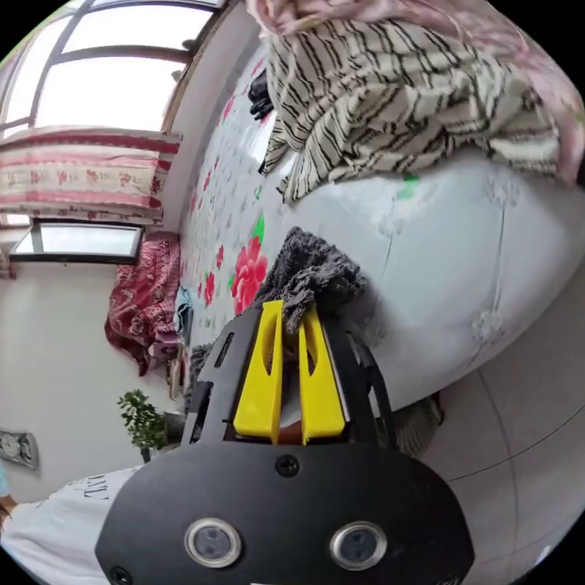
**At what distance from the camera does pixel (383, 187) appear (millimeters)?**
I'd estimate 230 mm.

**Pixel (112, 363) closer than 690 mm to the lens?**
no

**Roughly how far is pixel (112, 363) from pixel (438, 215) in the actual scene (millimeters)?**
~2336 mm

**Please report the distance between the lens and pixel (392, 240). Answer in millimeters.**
220 mm from the camera.

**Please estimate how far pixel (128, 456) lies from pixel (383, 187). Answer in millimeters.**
Estimated: 2227 mm.

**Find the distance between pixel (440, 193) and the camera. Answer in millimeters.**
Its depth is about 171 mm.

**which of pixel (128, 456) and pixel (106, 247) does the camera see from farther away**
Pixel (106, 247) is the more distant one.

